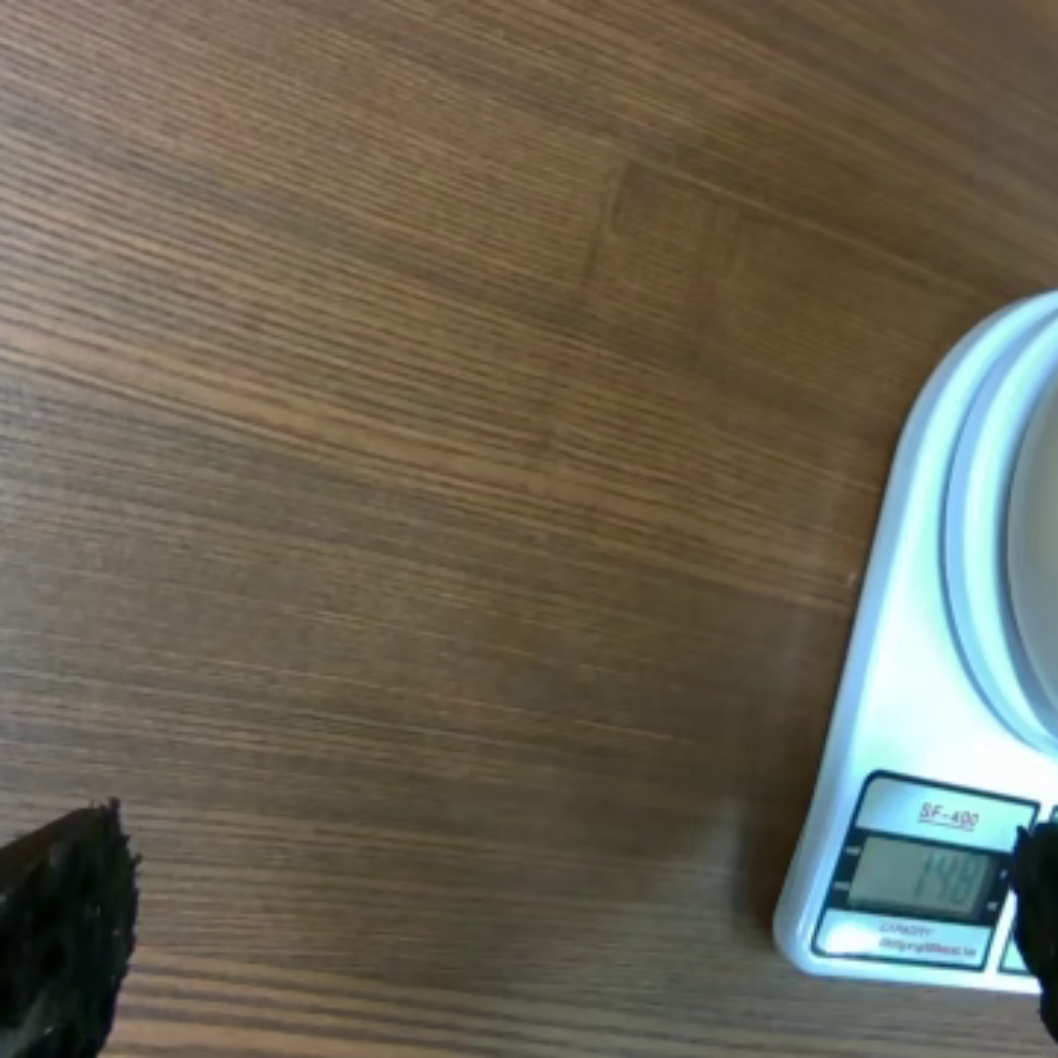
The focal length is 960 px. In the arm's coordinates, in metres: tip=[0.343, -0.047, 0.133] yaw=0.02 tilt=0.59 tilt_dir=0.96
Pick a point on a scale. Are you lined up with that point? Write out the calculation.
Scale: at (959, 762)
Where the gripper would land: (375, 674)
Gap right in the picture ≈ 0.159 m
Gap up in the picture ≈ -0.029 m
Picture right, in the arm's axes = (cos(yaw), sin(yaw)) = (cos(0.02), sin(0.02)) = (1.000, 0.020)
Picture up, in the arm's axes = (-sin(yaw), cos(yaw)) = (-0.020, 1.000)
Move = gap right × picture right + gap up × picture up = 0.159 × (1.000, 0.020) + (-0.029) × (-0.020, 1.000) = (0.160, -0.026) m
Goal = tip + move = (0.343, -0.047) + (0.160, -0.026) = (0.503, -0.073) m
Length of the move = √(0.160² + (-0.026)²) = 0.162 m
Lined up (within 0.02 m)? 0.162 ≥ 0.02, so no
